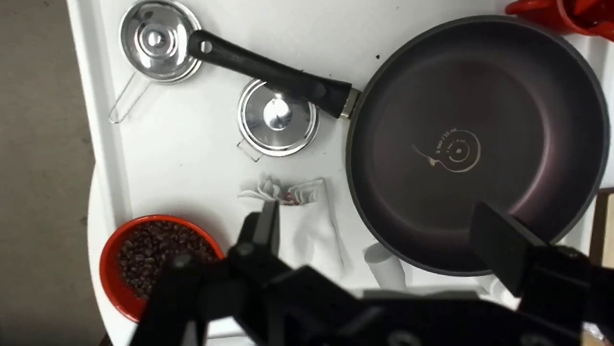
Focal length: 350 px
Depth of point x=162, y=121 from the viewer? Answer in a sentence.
Its depth is about 464 mm.

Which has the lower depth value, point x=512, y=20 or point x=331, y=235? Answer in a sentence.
It's point x=512, y=20.

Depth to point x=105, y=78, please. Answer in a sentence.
The depth is 446 mm.

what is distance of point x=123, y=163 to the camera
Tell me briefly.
Maybe 473 mm.

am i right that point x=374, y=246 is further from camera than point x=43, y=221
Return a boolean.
False

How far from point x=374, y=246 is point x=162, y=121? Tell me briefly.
approx 336 mm

